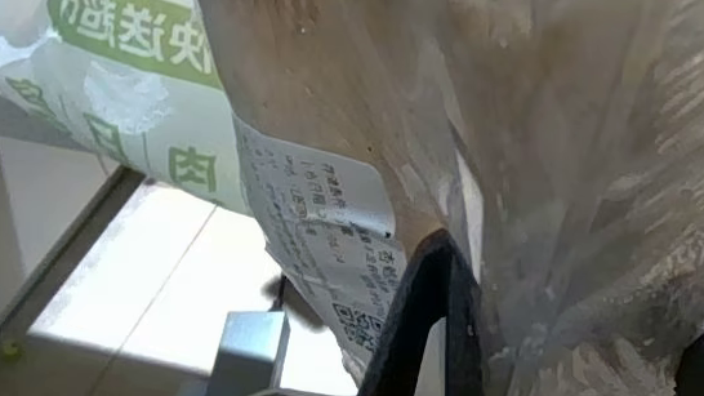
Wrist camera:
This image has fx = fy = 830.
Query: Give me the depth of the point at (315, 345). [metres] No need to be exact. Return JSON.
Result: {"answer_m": 1.40}
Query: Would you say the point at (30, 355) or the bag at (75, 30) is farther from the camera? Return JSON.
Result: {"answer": "point at (30, 355)"}
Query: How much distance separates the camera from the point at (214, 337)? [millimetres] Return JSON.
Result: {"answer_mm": 1435}
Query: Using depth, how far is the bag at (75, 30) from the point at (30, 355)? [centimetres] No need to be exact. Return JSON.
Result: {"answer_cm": 118}
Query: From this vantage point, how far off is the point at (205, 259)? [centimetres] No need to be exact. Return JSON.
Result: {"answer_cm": 157}
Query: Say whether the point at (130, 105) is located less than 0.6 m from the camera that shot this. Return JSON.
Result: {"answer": true}
